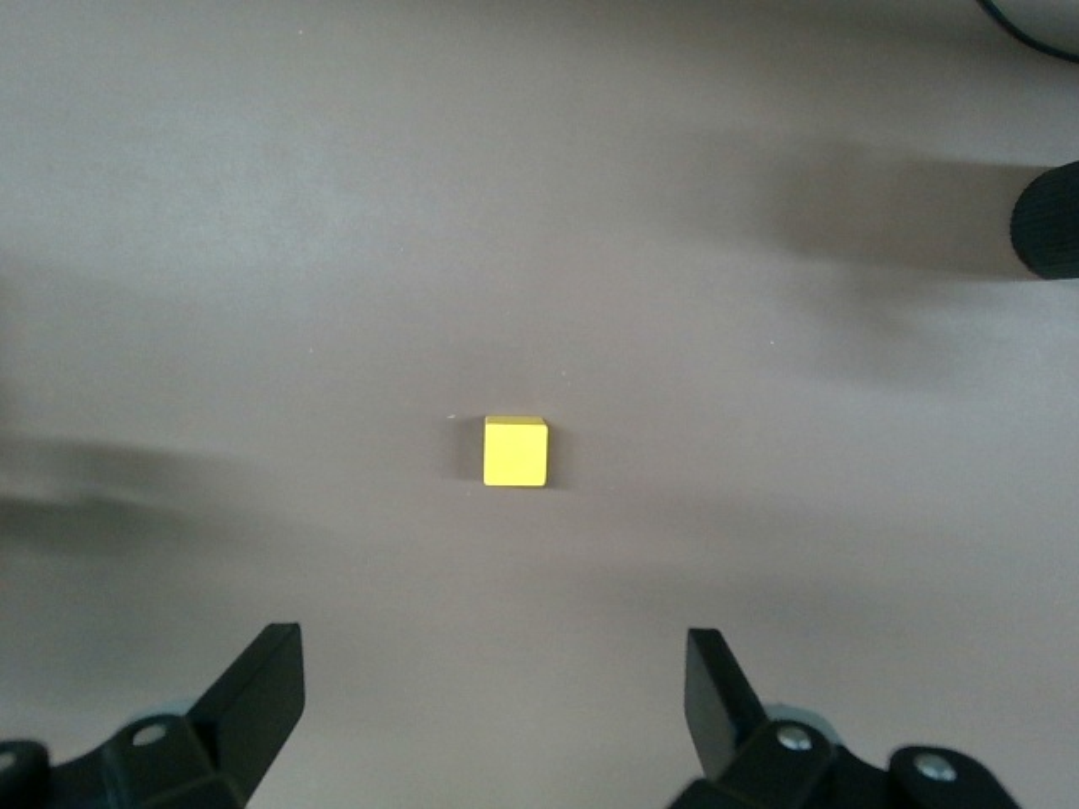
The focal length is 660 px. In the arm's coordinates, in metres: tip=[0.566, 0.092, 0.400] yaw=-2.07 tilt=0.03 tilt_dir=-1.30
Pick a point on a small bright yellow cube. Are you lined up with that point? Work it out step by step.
Small bright yellow cube: at (515, 439)
Where the gripper would land: (515, 441)
Error right in the image ≈ 0.000 m
Error up in the image ≈ 0.002 m
Image right, in the arm's axes = (cos(yaw), sin(yaw)) = (cos(-2.07), sin(-2.07)) = (-0.479, -0.878)
Image up, in the arm's axes = (-sin(yaw), cos(yaw)) = (0.878, -0.479)
Move = error right · image right + error up · image up = 0.000 · (-0.479, -0.878) + 0.002 · (0.878, -0.479) = (0.002, -0.001) m
New position = tip + move = (0.566, 0.092) + (0.002, -0.001) = (0.568, 0.091) m
Length of the move = √(0.002² + (-0.001)²) = 0.002 m
Lined up (within 0.02 m)? 0.002 < 0.02, so yes
